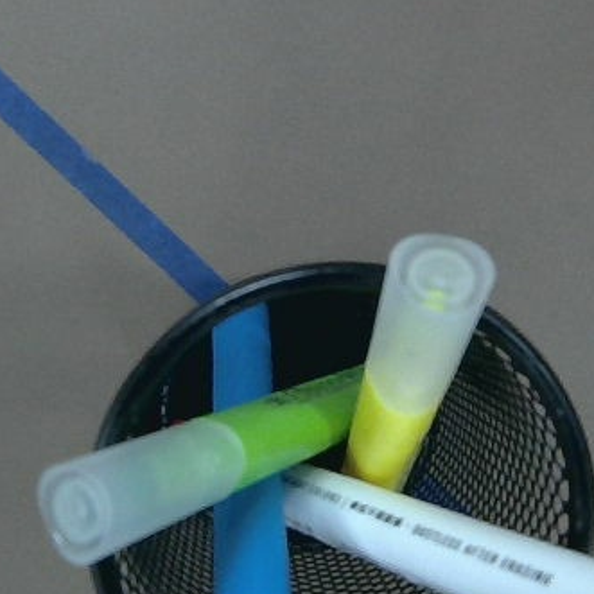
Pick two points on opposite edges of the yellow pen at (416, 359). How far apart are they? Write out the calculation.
True size ≈ 1.5 cm
Opposite edges: (370, 344), (453, 372)
Apparent size = √((453 - 370)² + (372 - 344)²) = 88 px
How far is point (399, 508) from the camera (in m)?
0.164
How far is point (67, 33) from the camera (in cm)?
23.4
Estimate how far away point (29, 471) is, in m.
0.240
